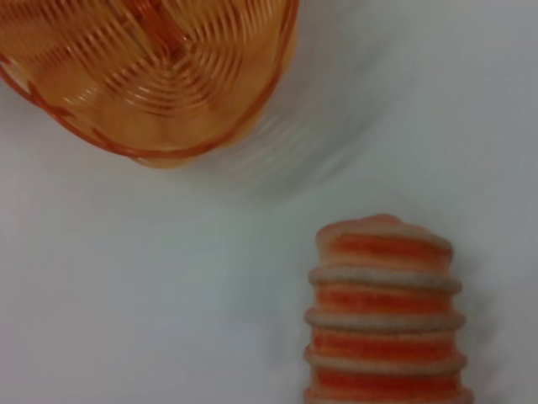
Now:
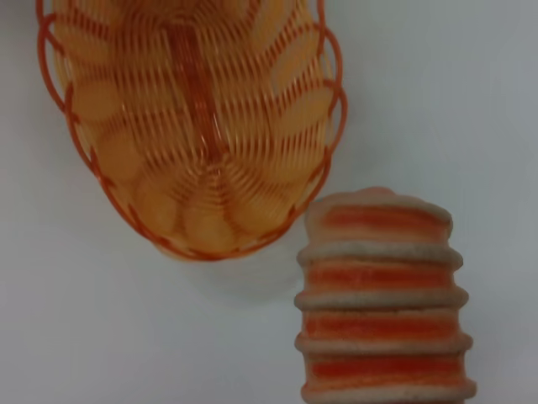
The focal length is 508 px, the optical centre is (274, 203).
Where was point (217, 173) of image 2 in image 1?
[186, 68]
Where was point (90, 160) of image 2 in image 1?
[29, 93]
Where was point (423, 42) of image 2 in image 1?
out of view
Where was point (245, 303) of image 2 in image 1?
[276, 200]
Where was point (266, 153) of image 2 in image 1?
[233, 25]
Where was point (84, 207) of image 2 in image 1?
[68, 163]
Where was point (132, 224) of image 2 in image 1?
[99, 145]
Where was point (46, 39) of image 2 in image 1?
out of view
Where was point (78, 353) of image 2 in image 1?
[118, 312]
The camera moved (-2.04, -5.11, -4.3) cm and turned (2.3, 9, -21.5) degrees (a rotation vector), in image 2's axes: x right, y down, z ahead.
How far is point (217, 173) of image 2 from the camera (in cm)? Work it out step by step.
In image 1: (186, 68)
Lens distortion: small
Corrected for the turn = (186, 68) rotated by (-2.3, -9, 21.5) degrees = (158, 47)
Disparity in y = 47 - 173 = -126 px
Pixels from centre = 47 - 203 = -156 px
Depth = (focal length * move down - pixels from centre * move ahead) / disparity = (508 * (-5.11) - (-156) * (-4.3)) / (-126) = (-2595.88 - 670.8) / (-126) = -3266.68 / (-126) = 25.9 cm
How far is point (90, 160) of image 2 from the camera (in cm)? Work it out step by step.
In image 1: (29, 93)
Lens distortion: small
Corrected for the turn = (29, 93) rotated by (-2.3, -9, 21.5) degrees = (-12, 2)
Disparity in y = 2 - 160 = -158 px
Pixels from centre = 2 - 203 = -201 px
Depth = (focal length * move down - pixels from centre * move ahead) / disparity = (508 * (-5.11) - (-201) * (-4.3)) / (-158) = (-2595.88 - 864.3) / (-158) = -3460.18 / (-158) = 21.9 cm
